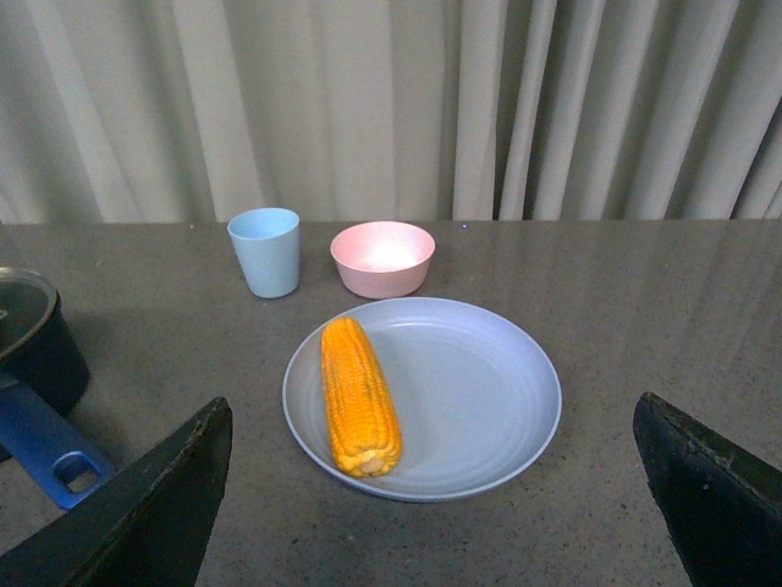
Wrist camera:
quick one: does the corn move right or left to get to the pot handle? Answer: left
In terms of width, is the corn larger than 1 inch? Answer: Yep
